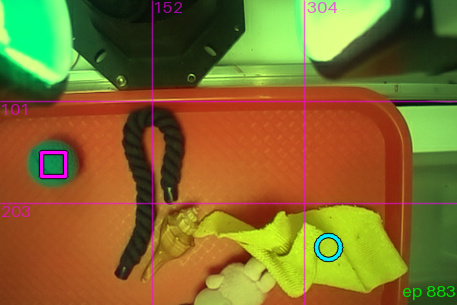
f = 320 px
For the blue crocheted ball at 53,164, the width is four centimetres.
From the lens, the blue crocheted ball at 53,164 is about twenty-seven centimetres away.
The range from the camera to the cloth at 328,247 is twenty-eight centimetres.
